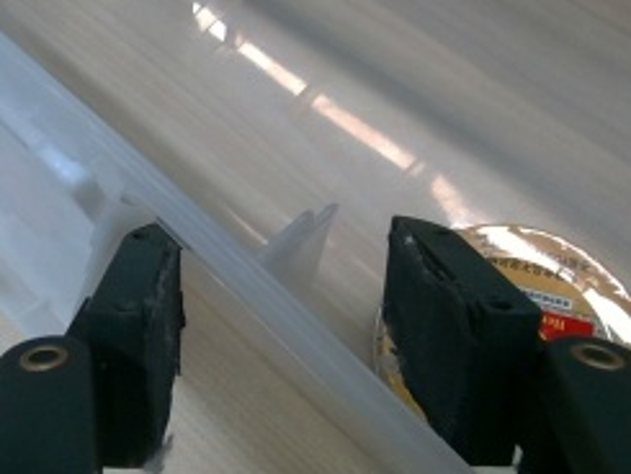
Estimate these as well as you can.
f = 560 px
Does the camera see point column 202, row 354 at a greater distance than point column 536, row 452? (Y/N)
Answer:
Y.
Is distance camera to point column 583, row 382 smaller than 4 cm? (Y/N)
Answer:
N.
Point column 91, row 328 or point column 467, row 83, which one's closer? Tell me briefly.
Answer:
It's point column 91, row 328.
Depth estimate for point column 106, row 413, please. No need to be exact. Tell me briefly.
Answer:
That's 7 cm.
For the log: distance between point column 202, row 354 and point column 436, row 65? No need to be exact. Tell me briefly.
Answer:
Just about 13 cm.
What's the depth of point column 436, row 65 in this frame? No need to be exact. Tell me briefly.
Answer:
21 cm from the camera.
